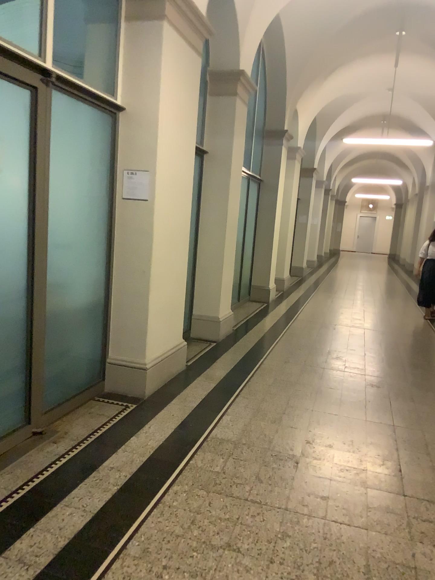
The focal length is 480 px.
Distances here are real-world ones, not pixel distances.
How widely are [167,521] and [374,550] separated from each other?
95cm

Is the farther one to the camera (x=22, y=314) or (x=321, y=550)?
(x=22, y=314)

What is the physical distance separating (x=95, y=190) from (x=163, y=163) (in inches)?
21.7

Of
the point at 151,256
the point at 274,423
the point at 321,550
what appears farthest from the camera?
the point at 151,256

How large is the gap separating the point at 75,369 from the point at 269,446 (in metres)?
1.47

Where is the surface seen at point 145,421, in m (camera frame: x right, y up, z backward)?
(-0.49, -0.95, -3.32)

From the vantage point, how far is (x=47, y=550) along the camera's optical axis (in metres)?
2.00

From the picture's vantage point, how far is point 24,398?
9.47ft

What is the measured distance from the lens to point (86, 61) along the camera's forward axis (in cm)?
332

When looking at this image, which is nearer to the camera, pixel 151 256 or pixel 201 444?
pixel 201 444

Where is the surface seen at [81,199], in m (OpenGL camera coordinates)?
(-0.93, 0.58, -3.31)

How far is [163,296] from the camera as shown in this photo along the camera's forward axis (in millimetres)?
3971

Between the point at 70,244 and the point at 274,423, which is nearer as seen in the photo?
the point at 70,244

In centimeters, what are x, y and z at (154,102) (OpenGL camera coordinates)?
(-45, 132, -349)

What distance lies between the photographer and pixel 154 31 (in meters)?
3.45

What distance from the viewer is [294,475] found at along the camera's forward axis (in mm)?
2758

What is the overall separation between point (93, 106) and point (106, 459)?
2.31 metres

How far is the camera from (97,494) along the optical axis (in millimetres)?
2422

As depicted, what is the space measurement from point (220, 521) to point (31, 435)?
51.7 inches

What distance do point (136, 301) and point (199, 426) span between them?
1.10 m

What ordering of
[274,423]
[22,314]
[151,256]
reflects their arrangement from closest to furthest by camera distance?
[22,314]
[274,423]
[151,256]

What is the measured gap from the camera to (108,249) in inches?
148

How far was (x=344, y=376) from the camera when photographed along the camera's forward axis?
460cm
